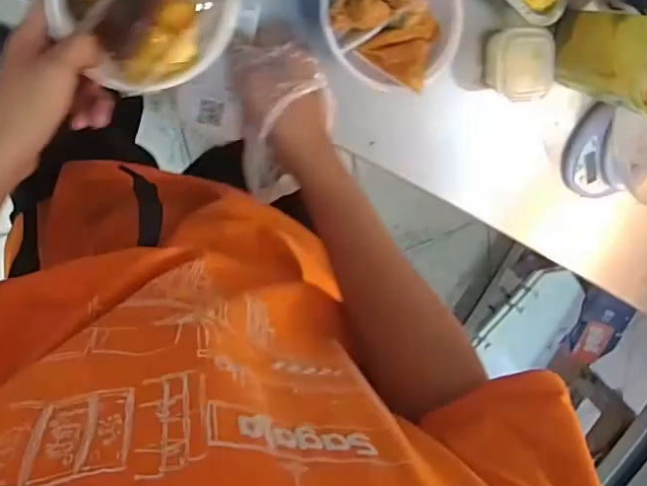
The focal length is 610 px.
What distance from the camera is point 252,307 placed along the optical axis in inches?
15.46

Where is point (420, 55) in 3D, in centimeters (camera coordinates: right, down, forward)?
(8.7, -15.2, 49.4)

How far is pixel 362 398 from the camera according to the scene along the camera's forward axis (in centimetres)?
35.7

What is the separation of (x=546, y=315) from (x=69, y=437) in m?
1.49

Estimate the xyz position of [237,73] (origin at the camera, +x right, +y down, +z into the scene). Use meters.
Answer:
(-0.066, -0.134, 0.464)

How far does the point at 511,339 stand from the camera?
1537 mm

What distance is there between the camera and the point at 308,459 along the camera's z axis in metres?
0.28

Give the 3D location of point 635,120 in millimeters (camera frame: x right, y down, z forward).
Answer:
(392, -126, 662)

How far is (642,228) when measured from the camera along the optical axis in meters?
0.78

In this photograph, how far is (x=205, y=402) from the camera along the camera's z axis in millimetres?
291

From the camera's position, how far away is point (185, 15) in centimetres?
36.7

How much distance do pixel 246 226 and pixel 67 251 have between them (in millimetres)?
157

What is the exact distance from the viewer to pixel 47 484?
234 mm

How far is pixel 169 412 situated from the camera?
0.944 feet
